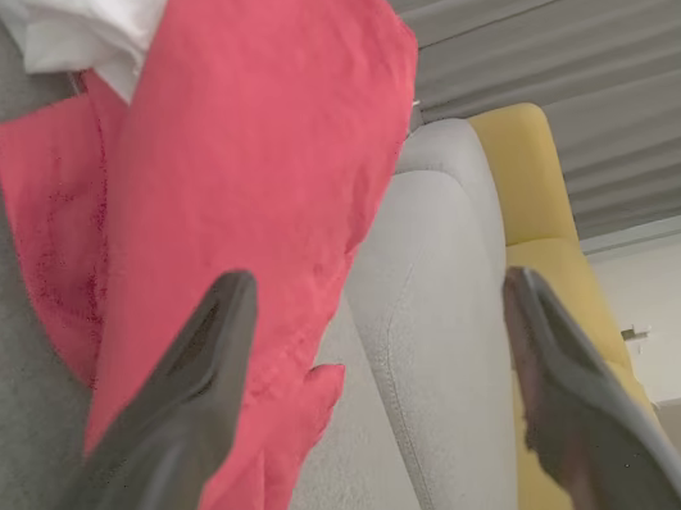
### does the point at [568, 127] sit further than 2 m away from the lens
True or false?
True

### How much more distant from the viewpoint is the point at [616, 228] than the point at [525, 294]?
3.51 m

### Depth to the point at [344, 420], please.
0.37 m

